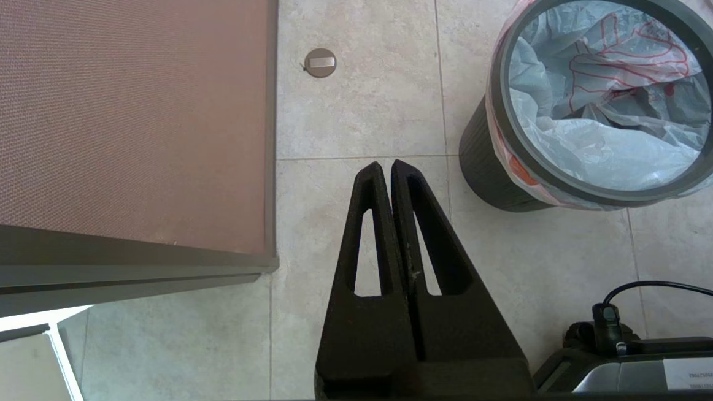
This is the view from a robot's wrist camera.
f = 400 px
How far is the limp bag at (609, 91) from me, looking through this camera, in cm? about 50.5 cm
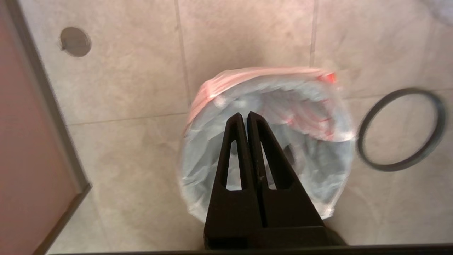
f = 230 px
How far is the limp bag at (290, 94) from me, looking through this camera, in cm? about 31.4 cm
